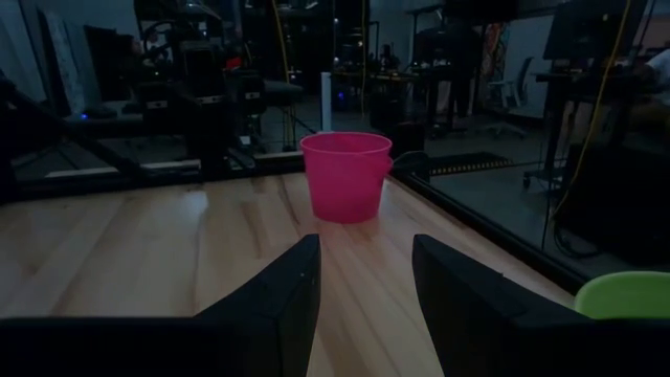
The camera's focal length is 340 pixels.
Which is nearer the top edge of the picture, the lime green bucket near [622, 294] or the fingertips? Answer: the fingertips
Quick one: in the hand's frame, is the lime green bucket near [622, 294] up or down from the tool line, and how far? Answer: 0.074 metres down
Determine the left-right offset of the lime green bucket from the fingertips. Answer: 0.160 metres right
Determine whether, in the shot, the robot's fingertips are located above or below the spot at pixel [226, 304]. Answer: above
